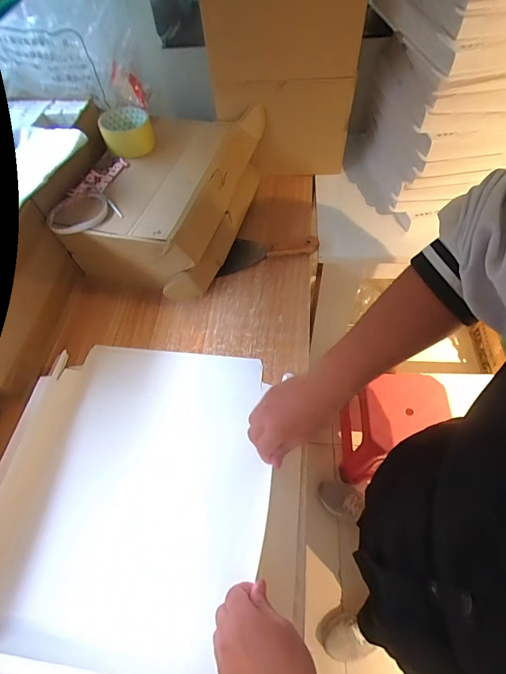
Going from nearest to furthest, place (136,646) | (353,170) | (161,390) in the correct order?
(136,646)
(161,390)
(353,170)

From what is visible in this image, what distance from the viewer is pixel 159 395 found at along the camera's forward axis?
1.774 feet

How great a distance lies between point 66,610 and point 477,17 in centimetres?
83.1

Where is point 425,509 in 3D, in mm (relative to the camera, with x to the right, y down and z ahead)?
(174, 174, 357)

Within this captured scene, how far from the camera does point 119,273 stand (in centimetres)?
58.7

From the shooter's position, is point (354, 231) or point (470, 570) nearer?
point (470, 570)

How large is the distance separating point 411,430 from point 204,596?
30.20 inches

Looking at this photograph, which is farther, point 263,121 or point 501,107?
point 263,121

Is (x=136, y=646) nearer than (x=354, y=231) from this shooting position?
Yes

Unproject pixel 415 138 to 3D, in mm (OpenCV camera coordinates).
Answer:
(249, -304, 542)

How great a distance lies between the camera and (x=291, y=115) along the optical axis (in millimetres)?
637

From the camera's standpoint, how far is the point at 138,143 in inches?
22.69

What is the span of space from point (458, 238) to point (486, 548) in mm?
281

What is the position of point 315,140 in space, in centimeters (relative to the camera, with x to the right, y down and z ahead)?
(12.2, -38.1, 68.7)

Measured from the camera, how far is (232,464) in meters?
0.497

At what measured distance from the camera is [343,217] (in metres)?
0.660

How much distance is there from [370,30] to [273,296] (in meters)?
0.543

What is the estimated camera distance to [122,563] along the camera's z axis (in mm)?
431

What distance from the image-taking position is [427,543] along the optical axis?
0.343m

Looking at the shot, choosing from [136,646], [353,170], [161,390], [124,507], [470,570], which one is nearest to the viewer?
[470,570]

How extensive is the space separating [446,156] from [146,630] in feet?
2.411

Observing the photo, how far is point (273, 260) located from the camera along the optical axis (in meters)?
0.616

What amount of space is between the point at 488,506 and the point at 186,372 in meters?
0.398
